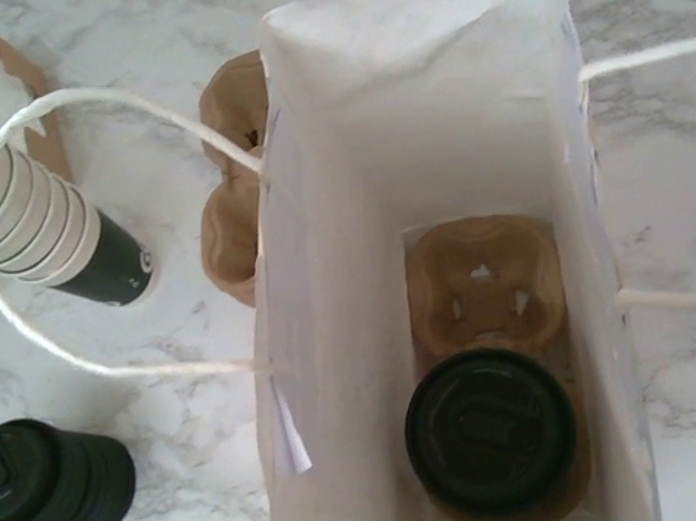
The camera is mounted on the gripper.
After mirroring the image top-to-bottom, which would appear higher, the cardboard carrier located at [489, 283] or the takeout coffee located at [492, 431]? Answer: The takeout coffee.
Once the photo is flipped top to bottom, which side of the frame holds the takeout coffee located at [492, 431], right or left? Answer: Right.
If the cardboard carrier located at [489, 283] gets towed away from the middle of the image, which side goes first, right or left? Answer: Right.
